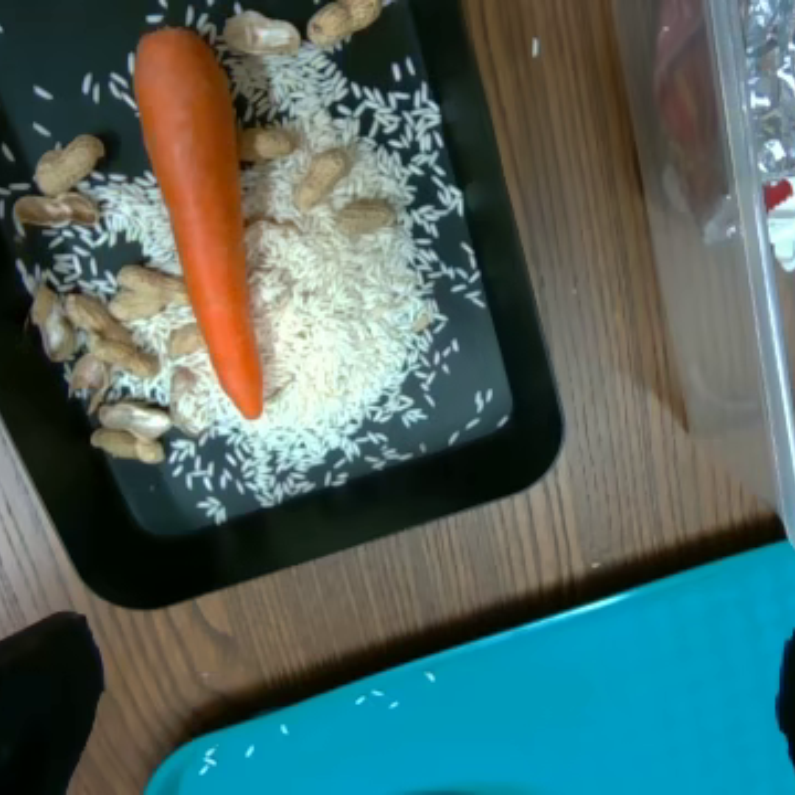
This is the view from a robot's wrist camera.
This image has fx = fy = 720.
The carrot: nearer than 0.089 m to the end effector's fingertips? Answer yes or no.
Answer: No.
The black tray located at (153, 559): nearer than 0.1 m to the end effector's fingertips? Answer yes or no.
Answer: No.
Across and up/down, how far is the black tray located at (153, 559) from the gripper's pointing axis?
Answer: 0.117 m to the left / 0.114 m down.
